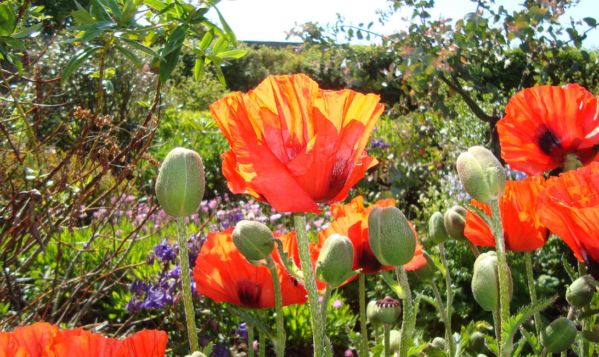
### How wide does the hand have to open to take the green seed capsule located at (180,182) in inches?
1.2 in

### Please work out how wide the hairy flower stem located at (186,283) is. Give it in inches.
0.2 in

### Which is farther from the spot the photo was taken from, the hairy flower stem located at (186,283) or the green leaf located at (76,63)?
The green leaf

### The hairy flower stem located at (186,283) is how far from the green leaf located at (76,63) in inches?
10.5 in

